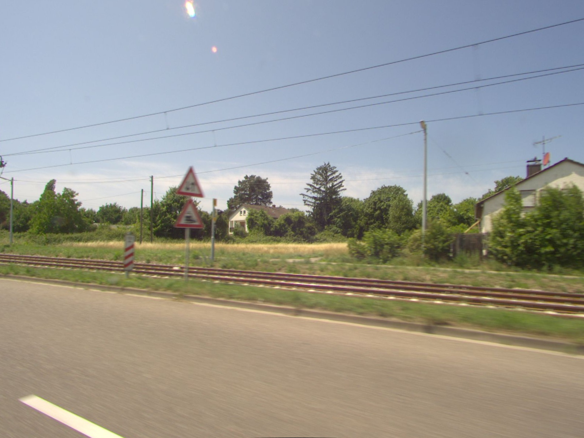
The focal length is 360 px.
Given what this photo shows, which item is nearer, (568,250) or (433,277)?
(433,277)

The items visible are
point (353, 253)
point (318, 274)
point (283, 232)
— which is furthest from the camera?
point (283, 232)

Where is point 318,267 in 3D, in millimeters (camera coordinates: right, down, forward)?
(1228, 2155, 16451)

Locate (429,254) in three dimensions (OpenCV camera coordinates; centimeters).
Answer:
(794, 197, 2067)

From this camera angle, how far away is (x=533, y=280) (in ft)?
41.9

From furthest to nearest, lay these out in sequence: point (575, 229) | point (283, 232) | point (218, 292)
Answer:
point (283, 232), point (575, 229), point (218, 292)

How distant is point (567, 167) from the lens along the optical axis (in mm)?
24865

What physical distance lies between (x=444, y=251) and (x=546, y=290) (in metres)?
8.97

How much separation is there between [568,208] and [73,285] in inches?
841

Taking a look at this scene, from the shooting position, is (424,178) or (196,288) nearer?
(196,288)

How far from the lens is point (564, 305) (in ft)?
32.2

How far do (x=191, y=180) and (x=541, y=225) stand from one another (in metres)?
17.7

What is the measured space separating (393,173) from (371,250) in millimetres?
16977

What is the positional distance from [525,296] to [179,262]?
16227 millimetres

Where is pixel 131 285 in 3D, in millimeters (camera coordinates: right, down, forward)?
(-4031, 1610, 9025)

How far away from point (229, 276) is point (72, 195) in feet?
176

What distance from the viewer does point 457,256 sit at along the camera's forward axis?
2103 cm

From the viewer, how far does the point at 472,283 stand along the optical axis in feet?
43.3

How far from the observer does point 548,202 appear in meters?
18.1

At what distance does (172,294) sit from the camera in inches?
315

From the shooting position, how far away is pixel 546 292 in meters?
12.0

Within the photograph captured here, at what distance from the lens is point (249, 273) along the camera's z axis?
16504 mm

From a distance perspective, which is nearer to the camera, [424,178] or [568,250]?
[568,250]
